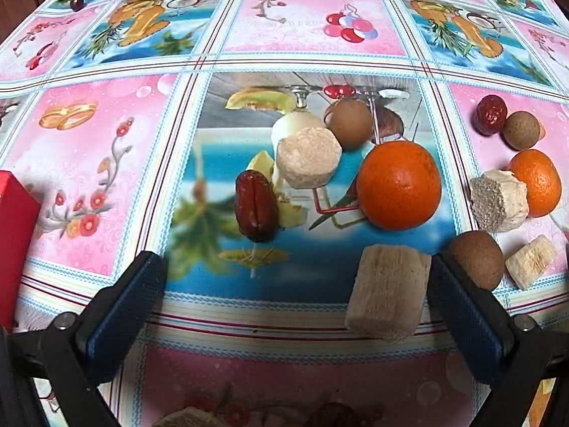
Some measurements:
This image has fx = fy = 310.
Actual length of the red date at (256, 203), please. I need it in mm. -> 28
What's the red date at (256, 203)'s width (mm)? -> 16
Measure the straight-line distance from the orange at (399, 189) to the red date at (256, 203). I need it in mm. -> 51
